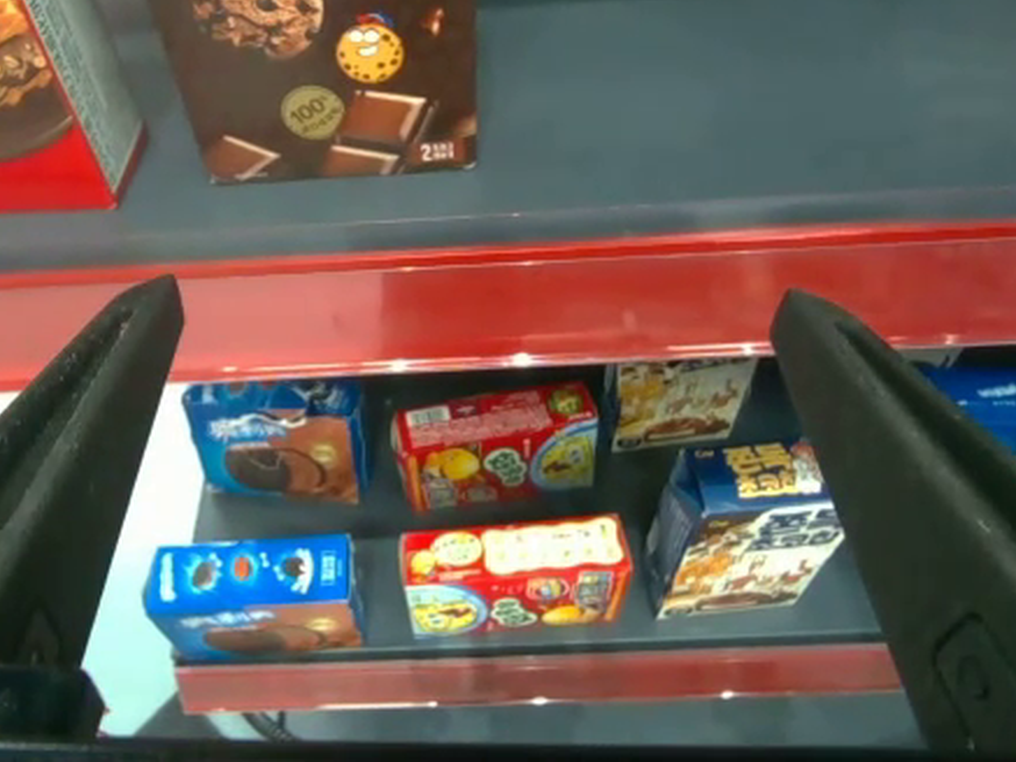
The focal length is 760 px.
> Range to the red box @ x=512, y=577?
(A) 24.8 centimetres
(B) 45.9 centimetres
B
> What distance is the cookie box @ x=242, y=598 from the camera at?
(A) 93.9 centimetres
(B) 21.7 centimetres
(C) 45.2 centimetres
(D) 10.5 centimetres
C
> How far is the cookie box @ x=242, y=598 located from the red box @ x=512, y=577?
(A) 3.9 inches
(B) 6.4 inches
B
